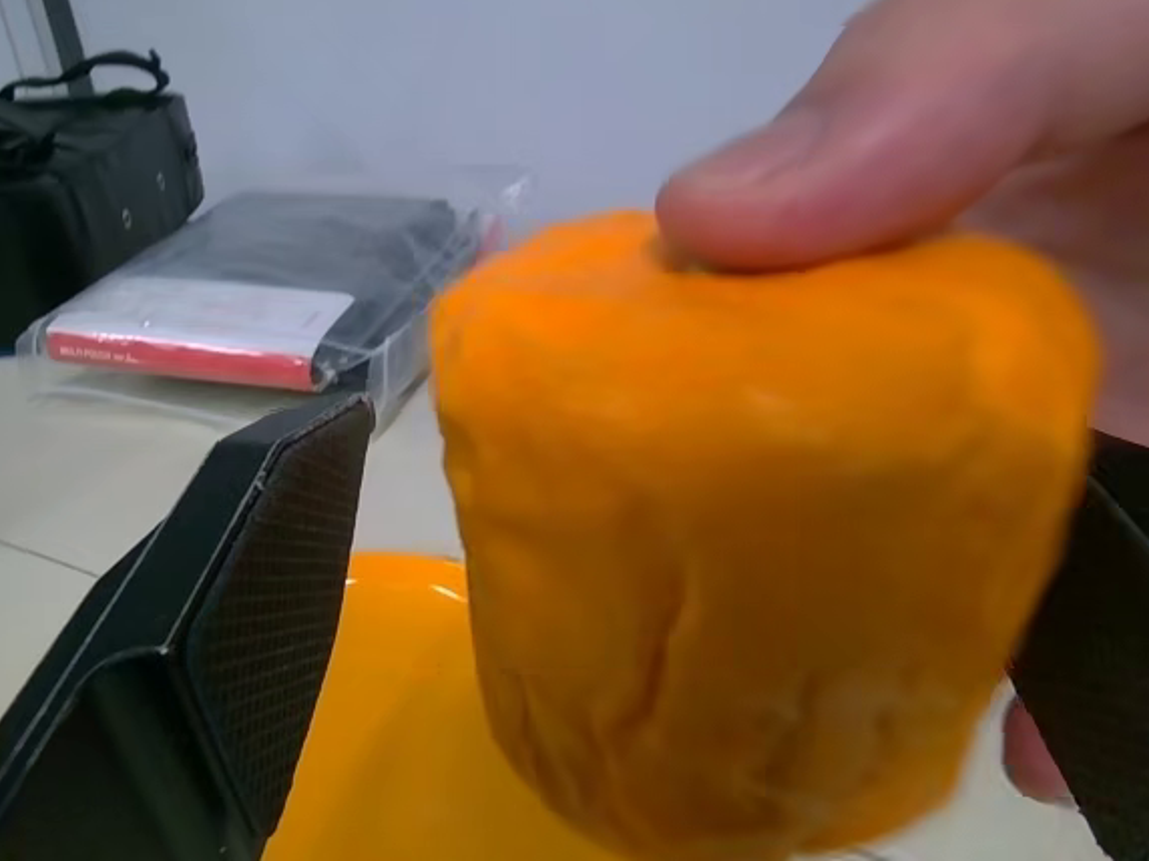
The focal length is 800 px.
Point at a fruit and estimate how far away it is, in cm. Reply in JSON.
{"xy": [762, 540], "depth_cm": 6.2}
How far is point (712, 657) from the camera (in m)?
0.069
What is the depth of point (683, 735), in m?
0.075
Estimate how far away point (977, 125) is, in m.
0.065
